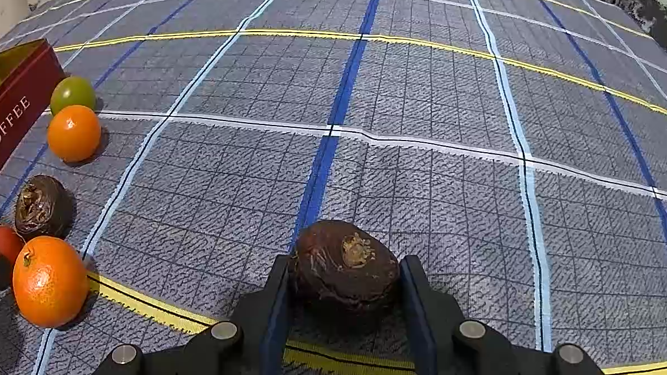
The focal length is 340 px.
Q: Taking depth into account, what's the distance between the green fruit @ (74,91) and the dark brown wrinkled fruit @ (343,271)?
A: 0.213 metres
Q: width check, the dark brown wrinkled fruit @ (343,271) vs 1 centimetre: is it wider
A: Yes
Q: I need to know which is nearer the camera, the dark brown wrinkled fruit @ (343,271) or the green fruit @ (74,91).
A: The dark brown wrinkled fruit
